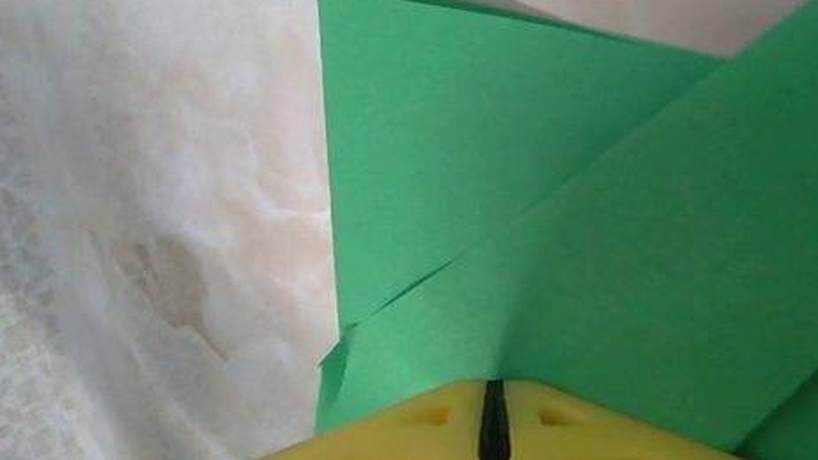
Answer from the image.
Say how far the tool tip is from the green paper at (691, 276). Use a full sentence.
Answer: The Euclidean distance from the gripper fingertips to the green paper at (691, 276) is 3.9 cm.
